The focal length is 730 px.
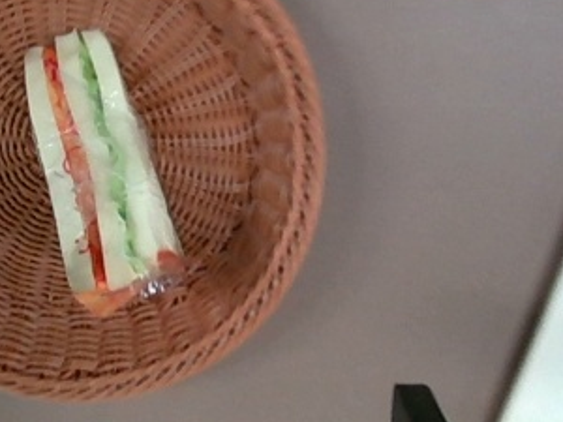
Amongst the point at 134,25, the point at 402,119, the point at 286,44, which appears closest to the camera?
the point at 286,44

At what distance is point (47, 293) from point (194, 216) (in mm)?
107

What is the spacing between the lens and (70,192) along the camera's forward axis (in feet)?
1.15

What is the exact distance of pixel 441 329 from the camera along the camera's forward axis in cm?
48.0

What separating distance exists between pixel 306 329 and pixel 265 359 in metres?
0.03

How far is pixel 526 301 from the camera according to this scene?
1.555 feet

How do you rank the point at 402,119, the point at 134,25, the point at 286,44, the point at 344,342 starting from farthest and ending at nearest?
the point at 344,342 → the point at 402,119 → the point at 134,25 → the point at 286,44

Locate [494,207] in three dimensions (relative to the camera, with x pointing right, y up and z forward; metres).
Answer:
(0.130, 0.003, 0.455)

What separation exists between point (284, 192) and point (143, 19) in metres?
0.13

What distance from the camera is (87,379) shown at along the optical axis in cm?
42.6

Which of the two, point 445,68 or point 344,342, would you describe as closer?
point 445,68

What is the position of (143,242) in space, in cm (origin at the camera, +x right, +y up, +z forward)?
(-6.5, -1.5, 34.0)

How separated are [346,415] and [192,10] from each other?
28.3 cm

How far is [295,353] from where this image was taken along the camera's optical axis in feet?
1.59

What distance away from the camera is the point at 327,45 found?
42.4 centimetres

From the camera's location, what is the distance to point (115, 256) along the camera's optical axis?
337 millimetres

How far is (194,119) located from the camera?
421mm

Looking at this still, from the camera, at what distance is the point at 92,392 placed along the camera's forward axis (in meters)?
0.43

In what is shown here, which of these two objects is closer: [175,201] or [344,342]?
[175,201]

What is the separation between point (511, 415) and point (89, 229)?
311mm

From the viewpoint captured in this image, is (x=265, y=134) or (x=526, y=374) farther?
(x=526, y=374)

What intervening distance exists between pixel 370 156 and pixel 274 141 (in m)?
0.07

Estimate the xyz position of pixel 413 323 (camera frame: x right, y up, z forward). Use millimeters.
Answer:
(84, -71, 478)
